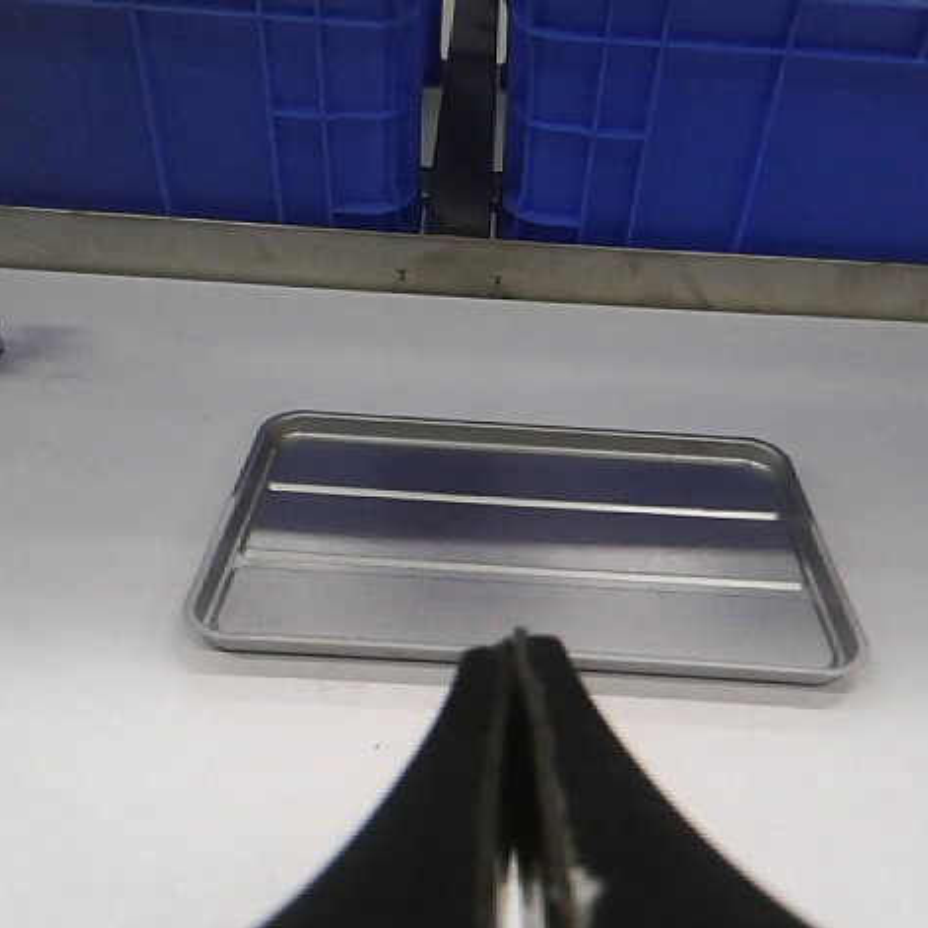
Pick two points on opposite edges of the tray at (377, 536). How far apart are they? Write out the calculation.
Actual size ≈ 23.9 cm
Opposite edges: (220, 528), (831, 564)
Size in the image = √((831 - 220)² + (564 - 528)²) = 612 px
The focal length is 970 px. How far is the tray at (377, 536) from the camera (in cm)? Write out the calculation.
Depth = focal length · actual size / size in the image = 970 · 23.9 / 612 = 37.9 cm
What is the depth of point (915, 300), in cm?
58.4
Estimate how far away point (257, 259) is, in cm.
57.4
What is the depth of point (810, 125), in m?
0.524
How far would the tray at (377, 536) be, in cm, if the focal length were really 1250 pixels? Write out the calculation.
Depth = focal length · actual size / size in the image = 1250 · 23.9 / 612 = 48.8 cm
